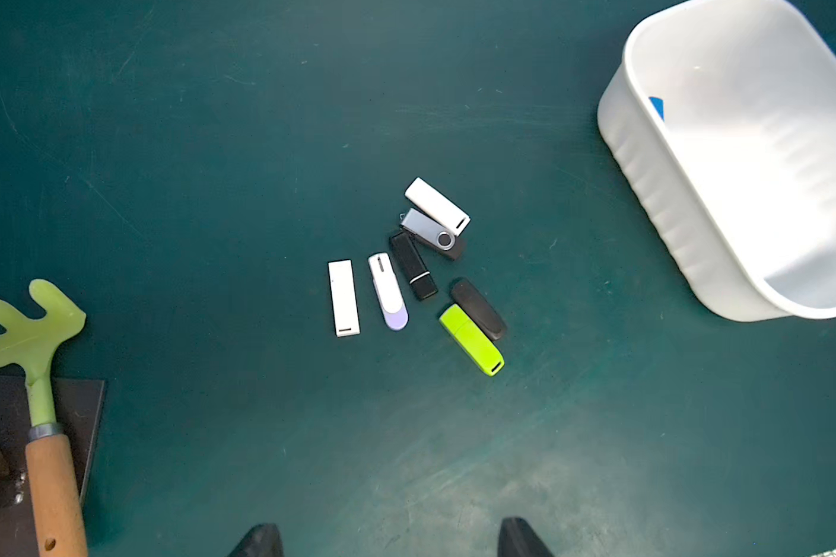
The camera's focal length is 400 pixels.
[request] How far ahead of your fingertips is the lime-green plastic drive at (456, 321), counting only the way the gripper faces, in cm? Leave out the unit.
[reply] 20.0
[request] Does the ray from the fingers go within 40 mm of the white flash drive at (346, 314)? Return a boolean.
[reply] false
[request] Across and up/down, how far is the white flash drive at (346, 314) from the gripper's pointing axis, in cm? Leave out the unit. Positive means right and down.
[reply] -3.7, 6.8
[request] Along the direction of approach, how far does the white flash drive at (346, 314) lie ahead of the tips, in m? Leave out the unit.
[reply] 0.200
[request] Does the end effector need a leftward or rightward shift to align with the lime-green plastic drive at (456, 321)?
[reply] right
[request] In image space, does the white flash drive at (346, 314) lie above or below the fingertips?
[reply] above
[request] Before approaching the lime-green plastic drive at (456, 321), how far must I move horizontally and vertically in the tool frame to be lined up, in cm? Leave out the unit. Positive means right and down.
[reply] 4.8, 7.4
